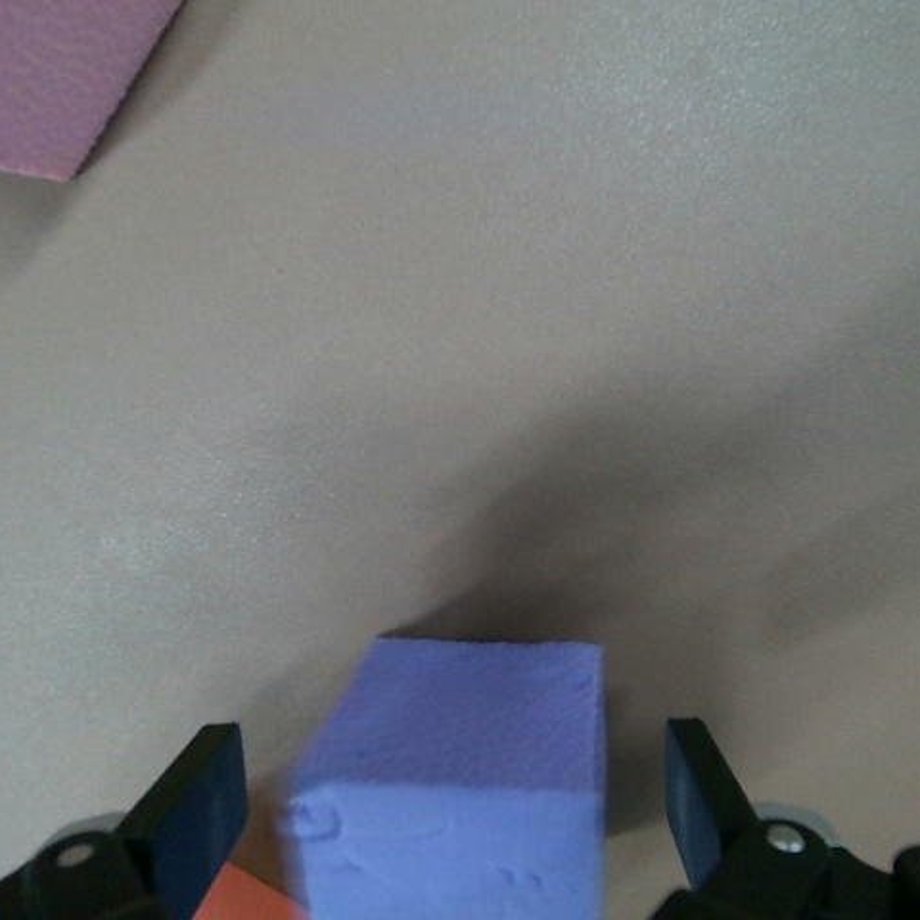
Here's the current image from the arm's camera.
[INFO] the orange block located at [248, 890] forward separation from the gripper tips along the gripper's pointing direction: 4.5 centimetres.
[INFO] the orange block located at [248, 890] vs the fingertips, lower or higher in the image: Lower.
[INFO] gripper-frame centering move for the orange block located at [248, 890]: Left by 6.5 centimetres, down by 7.2 centimetres.
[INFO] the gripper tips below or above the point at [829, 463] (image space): Below.
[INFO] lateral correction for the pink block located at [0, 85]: Left.
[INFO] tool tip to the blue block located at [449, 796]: 3.5 centimetres.
